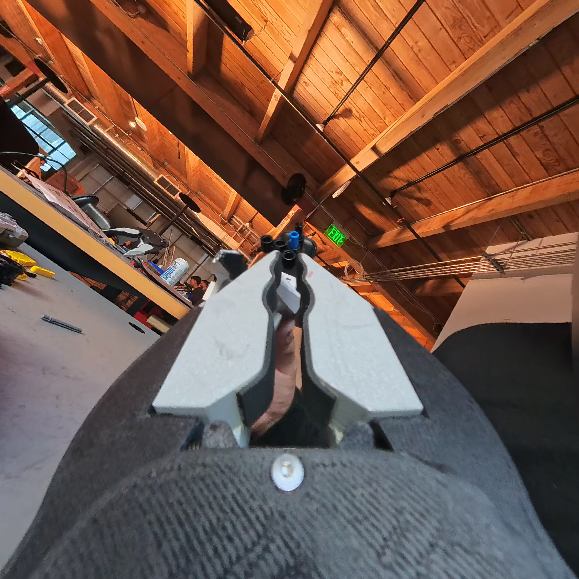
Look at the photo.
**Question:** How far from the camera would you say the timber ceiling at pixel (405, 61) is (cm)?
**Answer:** 233.3 centimetres

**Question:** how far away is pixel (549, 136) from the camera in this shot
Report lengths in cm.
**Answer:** 221.1 centimetres

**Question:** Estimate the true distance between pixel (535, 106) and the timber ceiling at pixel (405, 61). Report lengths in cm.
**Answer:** 110.6 centimetres

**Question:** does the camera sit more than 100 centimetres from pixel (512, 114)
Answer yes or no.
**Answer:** Yes

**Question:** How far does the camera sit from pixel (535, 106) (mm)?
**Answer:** 2098 millimetres

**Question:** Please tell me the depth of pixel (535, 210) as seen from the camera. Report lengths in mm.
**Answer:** 2739 millimetres

